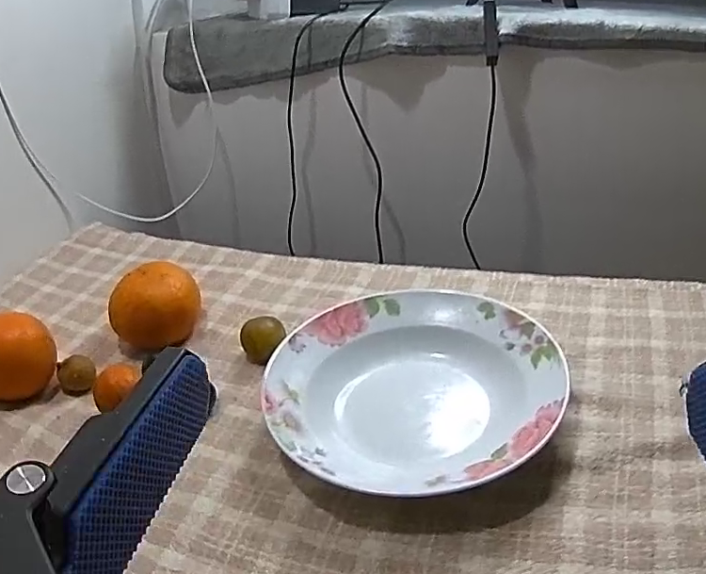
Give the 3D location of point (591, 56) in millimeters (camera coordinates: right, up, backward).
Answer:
(236, 227, -510)

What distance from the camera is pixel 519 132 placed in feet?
1.91

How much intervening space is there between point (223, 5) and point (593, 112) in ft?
1.64

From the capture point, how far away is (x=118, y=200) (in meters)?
0.70

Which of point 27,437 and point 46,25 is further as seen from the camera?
point 46,25

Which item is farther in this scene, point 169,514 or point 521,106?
point 521,106

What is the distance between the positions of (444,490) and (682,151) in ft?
1.53

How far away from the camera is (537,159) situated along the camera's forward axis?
1.935 feet

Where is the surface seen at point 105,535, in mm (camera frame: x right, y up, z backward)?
(-39, -39, -79)

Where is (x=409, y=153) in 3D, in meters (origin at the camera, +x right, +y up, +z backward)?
(0.062, 0.150, -0.638)

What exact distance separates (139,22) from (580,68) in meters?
0.55

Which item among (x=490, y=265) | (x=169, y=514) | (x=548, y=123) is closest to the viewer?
(x=169, y=514)

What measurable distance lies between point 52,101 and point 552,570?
63.4 cm

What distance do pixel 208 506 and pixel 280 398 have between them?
0.08m

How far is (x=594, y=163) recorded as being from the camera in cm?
56.9

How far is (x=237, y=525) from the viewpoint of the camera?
289 millimetres

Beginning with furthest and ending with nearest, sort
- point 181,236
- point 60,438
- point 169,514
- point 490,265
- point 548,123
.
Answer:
point 181,236
point 490,265
point 548,123
point 60,438
point 169,514

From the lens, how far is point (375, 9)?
59.5 centimetres

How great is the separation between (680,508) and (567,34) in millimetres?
448

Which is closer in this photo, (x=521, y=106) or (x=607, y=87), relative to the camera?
(x=607, y=87)

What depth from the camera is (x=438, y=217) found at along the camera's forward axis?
26.32 inches

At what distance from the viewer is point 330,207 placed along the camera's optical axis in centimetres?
71.2

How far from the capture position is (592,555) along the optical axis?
24.2cm
